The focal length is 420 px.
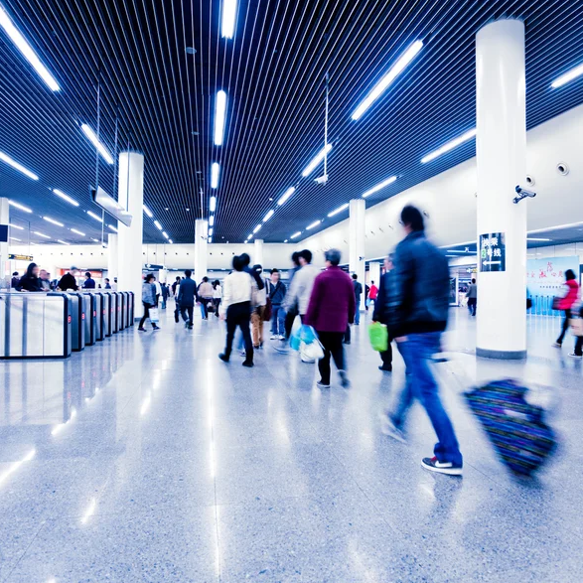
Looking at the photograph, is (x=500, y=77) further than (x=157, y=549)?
Yes

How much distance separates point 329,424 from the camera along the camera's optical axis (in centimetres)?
344

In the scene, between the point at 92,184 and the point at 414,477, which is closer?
the point at 414,477

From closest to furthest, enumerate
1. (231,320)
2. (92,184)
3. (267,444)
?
(267,444) < (231,320) < (92,184)

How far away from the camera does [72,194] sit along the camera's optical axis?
18.3m

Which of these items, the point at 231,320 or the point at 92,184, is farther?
the point at 92,184

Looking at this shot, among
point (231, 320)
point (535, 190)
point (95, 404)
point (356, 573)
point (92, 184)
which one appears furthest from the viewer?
point (92, 184)

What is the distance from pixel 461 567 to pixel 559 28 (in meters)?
8.11

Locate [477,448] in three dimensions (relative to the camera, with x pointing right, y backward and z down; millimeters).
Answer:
(1307, -2946, 1105)

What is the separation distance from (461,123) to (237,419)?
395 inches

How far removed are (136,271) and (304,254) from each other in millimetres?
8759

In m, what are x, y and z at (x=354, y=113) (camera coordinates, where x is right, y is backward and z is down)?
(1.50, -9.97, -4.26)

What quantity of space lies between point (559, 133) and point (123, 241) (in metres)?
12.0

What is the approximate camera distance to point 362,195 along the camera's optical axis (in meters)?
18.7

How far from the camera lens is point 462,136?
11.4m

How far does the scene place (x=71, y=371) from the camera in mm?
5547

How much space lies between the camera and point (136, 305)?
13846 millimetres

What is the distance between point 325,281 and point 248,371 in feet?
6.56

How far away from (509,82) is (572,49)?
1677 millimetres

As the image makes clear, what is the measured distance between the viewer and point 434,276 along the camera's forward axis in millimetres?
2417

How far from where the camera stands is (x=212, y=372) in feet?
18.3

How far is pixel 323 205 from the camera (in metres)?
20.9

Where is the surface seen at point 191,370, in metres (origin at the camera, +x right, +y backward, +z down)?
(-1.38, -5.71, 1.09)
